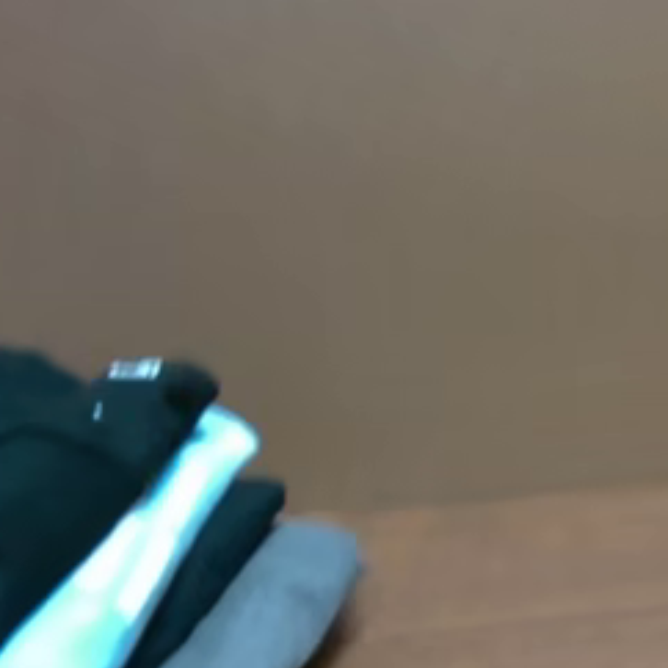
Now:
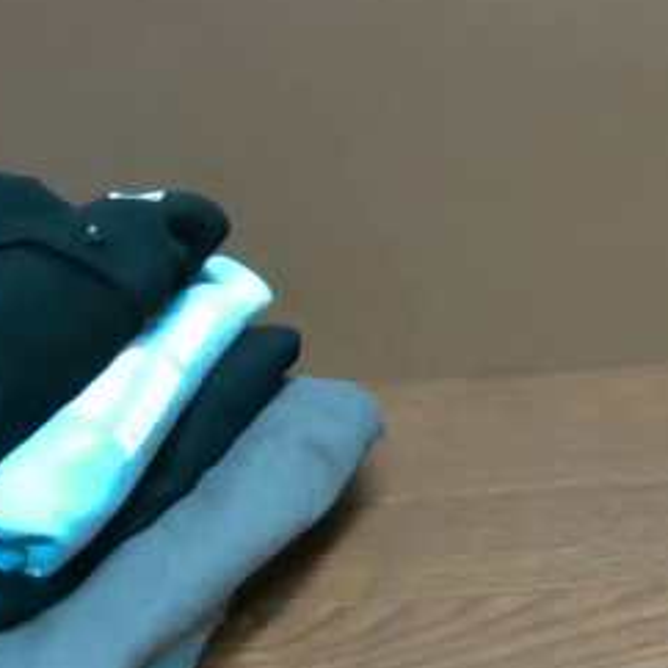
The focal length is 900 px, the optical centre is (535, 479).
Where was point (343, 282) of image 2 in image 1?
[323, 420]
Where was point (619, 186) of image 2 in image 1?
[580, 327]
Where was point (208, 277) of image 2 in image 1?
[199, 435]
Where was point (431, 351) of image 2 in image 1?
[408, 481]
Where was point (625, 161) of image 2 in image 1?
[584, 305]
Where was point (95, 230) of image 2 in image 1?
[99, 411]
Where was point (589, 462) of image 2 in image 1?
[558, 590]
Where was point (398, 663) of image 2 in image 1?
out of view
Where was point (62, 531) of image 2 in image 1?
out of view
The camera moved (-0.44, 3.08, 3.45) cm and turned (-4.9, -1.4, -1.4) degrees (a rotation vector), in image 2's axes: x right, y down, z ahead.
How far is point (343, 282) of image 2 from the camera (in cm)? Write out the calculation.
Match in image 1: (323, 420)
Lens distortion: small
Without the rotation = (323, 420) rotated by (4.9, 1.4, 1.4) degrees = (347, 338)
Parallax in y = 338 − 282 = 56 px
Pixels from centre = 338 − 479 = -141 px
Depth = (focal length × move down − pixels from centre × move ahead) ÷ parallax = (900 × 3.08 − (-141) × 3.45) ÷ 56 = (2772 − (-486.45)) ÷ 56 = 3258.45 ÷ 56 = 58.2 cm
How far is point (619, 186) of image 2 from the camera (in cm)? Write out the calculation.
Match in image 1: (580, 327)
Lens distortion: small
Without the rotation = (580, 327) rotated by (4.9, 1.4, 1.4) degrees = (608, 248)
Parallax in y = 248 − 186 = 62 px
Pixels from centre = 248 − 479 = -231 px
Depth = (focal length × move down − pixels from centre × move ahead) ÷ parallax = (900 × 3.08 − (-231) × 3.45) ÷ 62 = (2772 − (-796.95)) ÷ 62 = 3568.95 ÷ 62 = 57.6 cm
